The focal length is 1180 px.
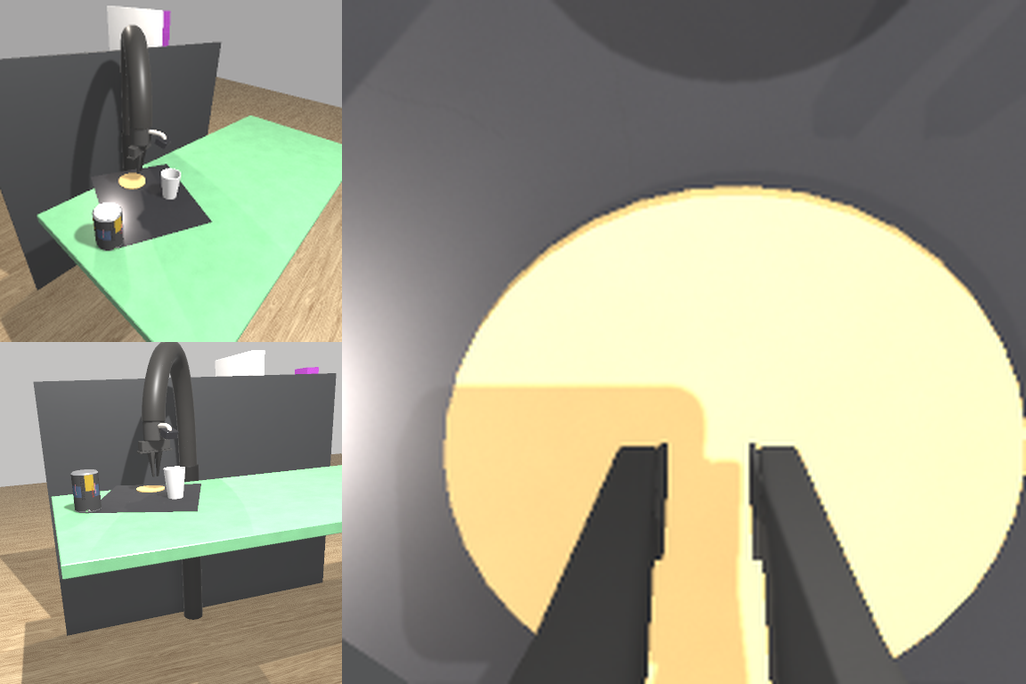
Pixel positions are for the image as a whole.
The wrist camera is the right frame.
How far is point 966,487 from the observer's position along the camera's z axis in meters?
0.20

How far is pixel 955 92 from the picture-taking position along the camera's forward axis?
0.18 m

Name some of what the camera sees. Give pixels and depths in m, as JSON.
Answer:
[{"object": "coaster", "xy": [718, 373], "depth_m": 0.196}]

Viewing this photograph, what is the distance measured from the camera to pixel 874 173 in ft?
0.60

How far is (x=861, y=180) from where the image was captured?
0.18 meters

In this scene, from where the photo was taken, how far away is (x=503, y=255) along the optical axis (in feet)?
0.63

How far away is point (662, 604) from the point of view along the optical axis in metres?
0.22

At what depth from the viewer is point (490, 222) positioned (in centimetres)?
18.9
